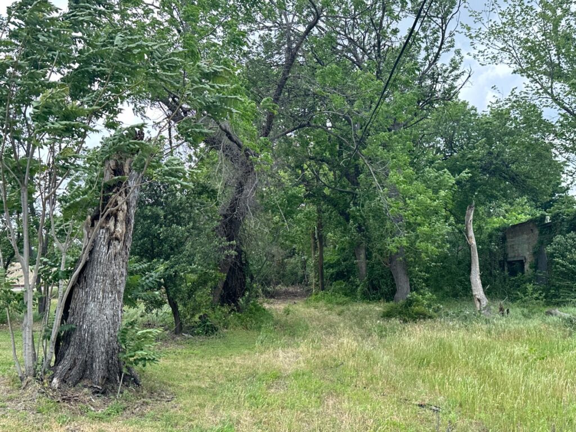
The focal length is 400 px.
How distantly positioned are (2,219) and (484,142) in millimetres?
15010

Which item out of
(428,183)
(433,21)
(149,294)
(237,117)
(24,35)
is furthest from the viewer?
(433,21)

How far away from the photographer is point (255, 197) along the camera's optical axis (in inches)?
429

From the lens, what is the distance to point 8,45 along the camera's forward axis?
4.33 metres

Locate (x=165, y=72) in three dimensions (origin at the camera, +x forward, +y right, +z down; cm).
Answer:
(509, -155, -182)

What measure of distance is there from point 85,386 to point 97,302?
94cm

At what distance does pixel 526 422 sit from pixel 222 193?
7.55 metres

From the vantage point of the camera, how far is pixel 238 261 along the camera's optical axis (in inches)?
443

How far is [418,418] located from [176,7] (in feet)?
30.3

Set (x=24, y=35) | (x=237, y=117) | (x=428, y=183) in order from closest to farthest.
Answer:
(x=24, y=35), (x=237, y=117), (x=428, y=183)

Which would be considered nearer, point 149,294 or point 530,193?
point 149,294

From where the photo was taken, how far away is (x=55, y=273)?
4.82 meters

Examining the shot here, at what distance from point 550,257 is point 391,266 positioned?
20.6 feet

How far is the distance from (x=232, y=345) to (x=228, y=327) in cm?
184

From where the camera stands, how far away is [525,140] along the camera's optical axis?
562 inches

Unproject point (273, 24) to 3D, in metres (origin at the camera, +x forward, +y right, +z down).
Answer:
(11.55, -0.43, -5.50)

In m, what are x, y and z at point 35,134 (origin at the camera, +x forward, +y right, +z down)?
(4.40, -2.76, -0.89)

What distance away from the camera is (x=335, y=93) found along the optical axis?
36.1ft

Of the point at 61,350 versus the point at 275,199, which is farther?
the point at 275,199

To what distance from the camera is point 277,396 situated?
15.8 ft

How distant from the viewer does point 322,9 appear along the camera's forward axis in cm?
1095

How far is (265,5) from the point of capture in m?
11.1

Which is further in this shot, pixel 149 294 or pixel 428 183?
pixel 428 183
